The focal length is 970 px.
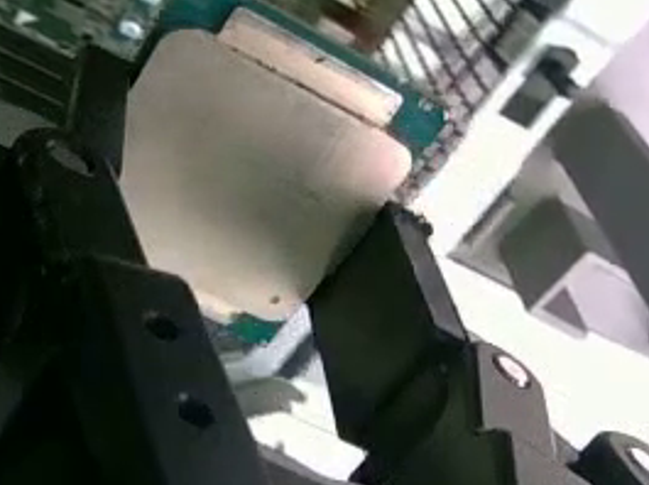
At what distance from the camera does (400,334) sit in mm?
140

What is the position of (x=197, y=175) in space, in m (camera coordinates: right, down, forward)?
(-0.019, -0.010, 0.146)

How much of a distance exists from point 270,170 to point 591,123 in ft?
0.96

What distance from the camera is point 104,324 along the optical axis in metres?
0.08

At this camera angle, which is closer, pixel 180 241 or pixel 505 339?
pixel 180 241

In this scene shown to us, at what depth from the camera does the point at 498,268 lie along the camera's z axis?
45.8 cm

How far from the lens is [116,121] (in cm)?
12.9

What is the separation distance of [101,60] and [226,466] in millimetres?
84

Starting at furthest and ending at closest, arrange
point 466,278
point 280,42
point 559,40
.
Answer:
1. point 466,278
2. point 559,40
3. point 280,42

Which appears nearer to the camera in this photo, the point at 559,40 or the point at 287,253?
the point at 287,253

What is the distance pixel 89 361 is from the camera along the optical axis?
8.2 centimetres

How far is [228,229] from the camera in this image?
0.15 metres

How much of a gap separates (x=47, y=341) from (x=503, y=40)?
6.65 inches

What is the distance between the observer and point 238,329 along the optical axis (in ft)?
0.55

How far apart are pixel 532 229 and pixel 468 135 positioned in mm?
218

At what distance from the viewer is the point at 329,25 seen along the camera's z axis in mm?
337

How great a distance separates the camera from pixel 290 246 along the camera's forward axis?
0.16 m

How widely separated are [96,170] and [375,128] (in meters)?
0.05

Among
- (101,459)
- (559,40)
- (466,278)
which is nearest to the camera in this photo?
(101,459)

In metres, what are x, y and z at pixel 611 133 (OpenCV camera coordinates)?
(0.111, -0.043, 0.402)

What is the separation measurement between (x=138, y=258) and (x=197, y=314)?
10 millimetres

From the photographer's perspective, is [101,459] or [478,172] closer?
[101,459]

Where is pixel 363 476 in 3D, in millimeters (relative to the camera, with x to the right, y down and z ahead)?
(5, 31, 130)
